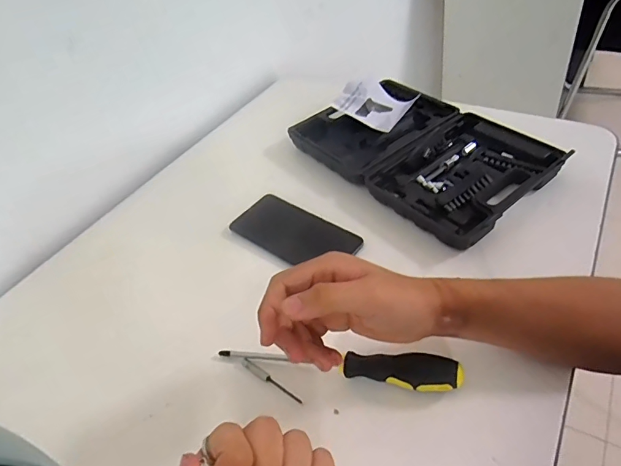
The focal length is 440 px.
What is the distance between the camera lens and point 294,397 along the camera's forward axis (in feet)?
1.319

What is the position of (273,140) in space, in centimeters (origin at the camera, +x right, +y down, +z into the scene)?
(-5.4, -14.0, 68.0)

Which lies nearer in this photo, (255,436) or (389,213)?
(255,436)

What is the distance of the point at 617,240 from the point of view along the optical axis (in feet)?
3.968

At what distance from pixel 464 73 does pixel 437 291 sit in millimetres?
1216

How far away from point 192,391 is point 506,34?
126.0cm

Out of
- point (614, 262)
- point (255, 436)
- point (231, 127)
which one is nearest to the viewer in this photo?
point (255, 436)

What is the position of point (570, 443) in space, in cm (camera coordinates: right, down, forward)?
(62.3, 50.6, 98.7)

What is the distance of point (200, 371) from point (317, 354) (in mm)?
159

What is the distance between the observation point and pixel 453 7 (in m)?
1.236

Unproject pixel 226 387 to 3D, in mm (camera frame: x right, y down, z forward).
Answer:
(-76, 143, 423)

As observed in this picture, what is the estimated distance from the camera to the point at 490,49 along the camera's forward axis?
1262 mm

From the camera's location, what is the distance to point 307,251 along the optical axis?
0.528 m

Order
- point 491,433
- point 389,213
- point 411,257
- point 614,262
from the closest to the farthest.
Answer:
1. point 491,433
2. point 411,257
3. point 389,213
4. point 614,262

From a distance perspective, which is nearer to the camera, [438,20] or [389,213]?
[389,213]

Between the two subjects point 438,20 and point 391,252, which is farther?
point 438,20

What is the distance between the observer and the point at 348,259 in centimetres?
33.4

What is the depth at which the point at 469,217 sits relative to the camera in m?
0.494

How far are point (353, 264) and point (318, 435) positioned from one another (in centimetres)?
15.6

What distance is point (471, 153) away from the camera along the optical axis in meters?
0.584

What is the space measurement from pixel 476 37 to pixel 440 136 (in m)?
0.874

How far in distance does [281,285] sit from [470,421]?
0.196m

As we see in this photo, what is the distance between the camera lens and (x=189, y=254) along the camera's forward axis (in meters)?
0.569
